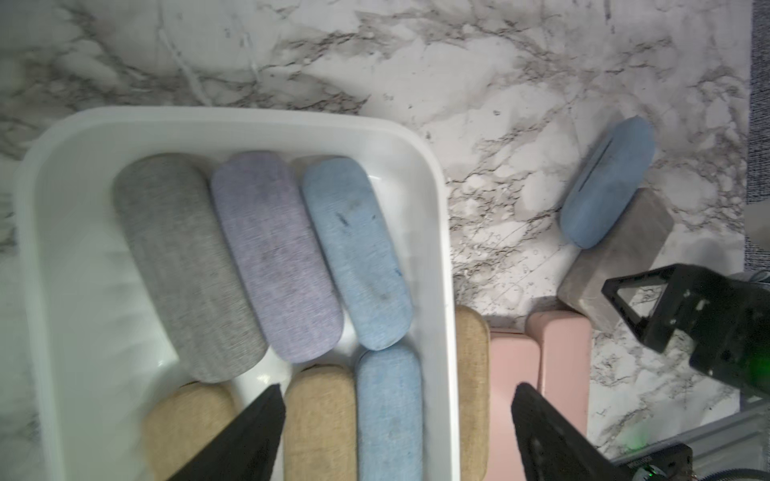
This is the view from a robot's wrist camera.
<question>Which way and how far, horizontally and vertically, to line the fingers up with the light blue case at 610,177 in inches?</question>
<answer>right 9.2 inches, up 0.7 inches</answer>
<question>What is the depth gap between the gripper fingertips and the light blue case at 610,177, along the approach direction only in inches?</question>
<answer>around 8.8 inches</answer>
